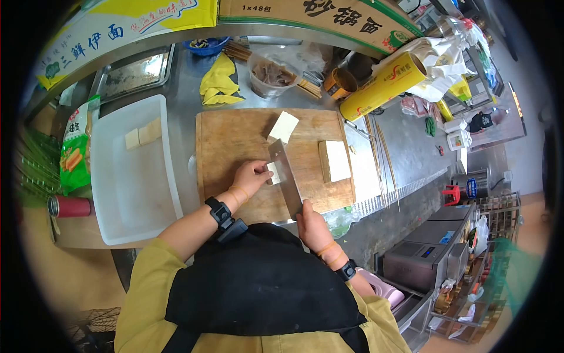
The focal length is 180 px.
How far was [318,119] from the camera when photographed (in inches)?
22.93

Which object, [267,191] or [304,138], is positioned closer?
[267,191]

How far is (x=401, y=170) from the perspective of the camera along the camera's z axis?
74.2 cm

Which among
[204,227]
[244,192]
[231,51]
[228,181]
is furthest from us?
[231,51]

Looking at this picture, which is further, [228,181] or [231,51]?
[231,51]

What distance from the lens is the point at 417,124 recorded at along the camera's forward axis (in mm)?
880

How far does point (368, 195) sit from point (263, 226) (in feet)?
5.010

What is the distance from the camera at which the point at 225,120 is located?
1.596ft

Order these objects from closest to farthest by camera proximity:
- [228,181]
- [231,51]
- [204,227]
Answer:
[204,227] < [228,181] < [231,51]

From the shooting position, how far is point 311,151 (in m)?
0.546

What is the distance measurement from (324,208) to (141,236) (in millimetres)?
561

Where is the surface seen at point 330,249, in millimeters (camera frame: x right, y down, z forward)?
(100, 160, 339)

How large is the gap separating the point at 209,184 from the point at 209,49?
0.482 meters

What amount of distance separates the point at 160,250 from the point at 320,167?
47.6 cm

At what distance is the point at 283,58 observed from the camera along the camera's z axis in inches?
22.78

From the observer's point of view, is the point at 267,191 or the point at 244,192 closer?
the point at 244,192

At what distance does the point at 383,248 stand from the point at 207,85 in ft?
6.906

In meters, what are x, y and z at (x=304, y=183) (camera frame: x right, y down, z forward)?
(0.066, 0.033, 0.532)

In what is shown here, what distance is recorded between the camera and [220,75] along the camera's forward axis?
50.1cm

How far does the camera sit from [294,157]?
0.528 metres

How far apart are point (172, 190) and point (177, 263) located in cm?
18.1

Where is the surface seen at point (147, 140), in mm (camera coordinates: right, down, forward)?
(-402, -95, 420)

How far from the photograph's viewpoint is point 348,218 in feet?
3.463
